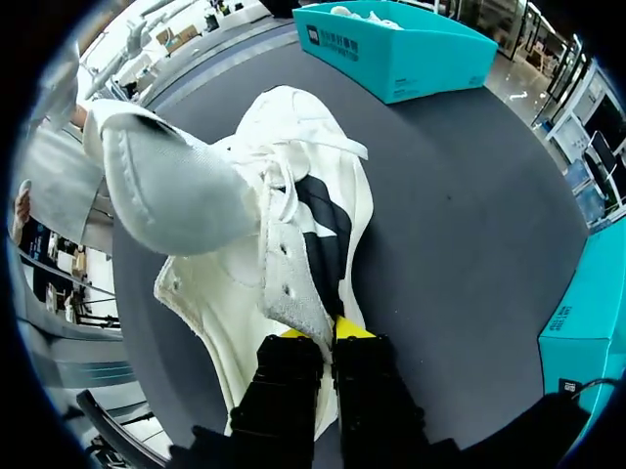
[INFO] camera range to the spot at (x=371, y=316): 0.196 m
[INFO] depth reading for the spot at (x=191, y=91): 0.416 m
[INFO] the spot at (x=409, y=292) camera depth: 0.197 m
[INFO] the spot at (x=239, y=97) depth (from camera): 0.335 m
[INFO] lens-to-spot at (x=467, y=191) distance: 0.218 m
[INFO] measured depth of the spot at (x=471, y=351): 0.167 m
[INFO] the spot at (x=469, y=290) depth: 0.187 m
